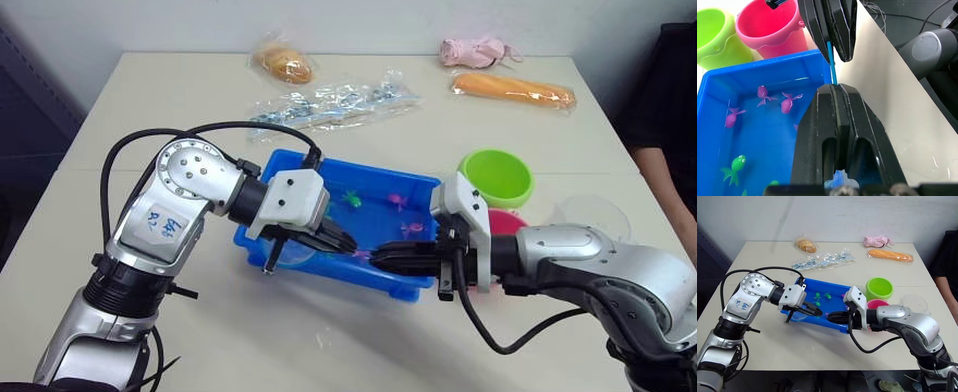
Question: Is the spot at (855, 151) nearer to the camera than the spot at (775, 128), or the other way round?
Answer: The spot at (855, 151)

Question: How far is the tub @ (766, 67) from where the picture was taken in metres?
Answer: 0.232 m

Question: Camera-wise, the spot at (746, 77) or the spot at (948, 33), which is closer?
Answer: The spot at (746, 77)

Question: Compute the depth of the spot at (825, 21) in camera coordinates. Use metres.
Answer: 0.099 m

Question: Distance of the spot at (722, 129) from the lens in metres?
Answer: 0.246 m

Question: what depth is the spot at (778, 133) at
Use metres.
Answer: 0.241 m

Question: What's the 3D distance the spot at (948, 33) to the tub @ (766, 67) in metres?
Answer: 0.352 m

